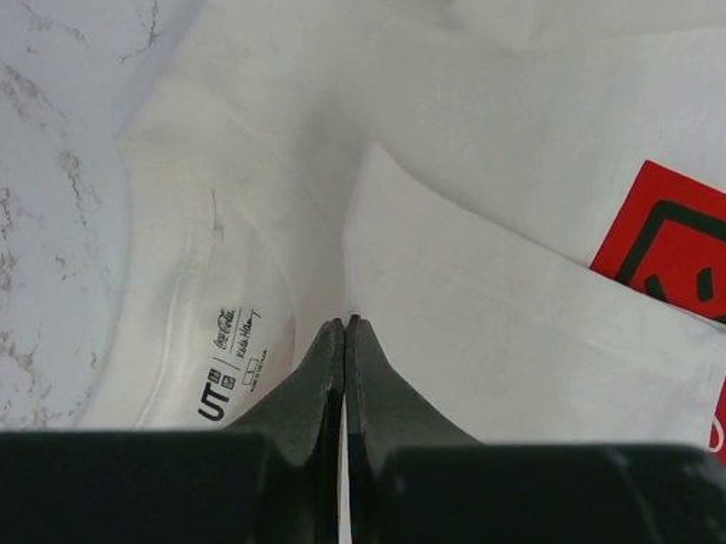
The image puts pixel (397,119) at a depth of 19.4 cm.
The distance from the camera to pixel (590,434) is 23.3 cm.
Measured from the camera, pixel (364,212) is 20.3 cm away.
